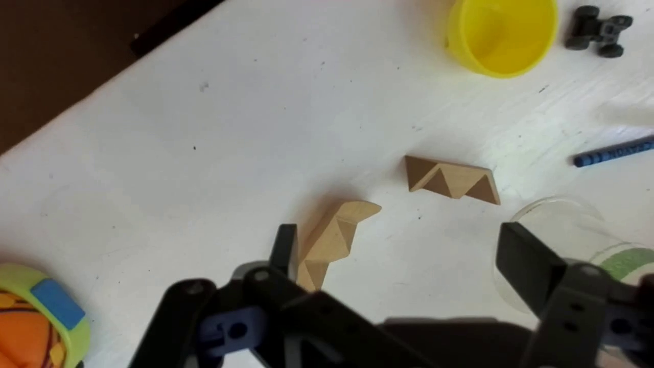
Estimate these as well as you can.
### Estimate how far from the lens the blue crayon located at column 613, row 151 is. Report lengths in centimeters. Answer in JSON.
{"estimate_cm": 25.8}

### Depth comparison between the spot at pixel column 512, row 76 and the spot at pixel column 612, row 324: which is farther? Answer in JSON.
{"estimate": "spot at pixel column 512, row 76"}

### Seen from the camera, which is farther off, the spot at pixel column 640, row 343 or the spot at pixel column 50, row 255? Answer in JSON.
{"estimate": "spot at pixel column 50, row 255"}

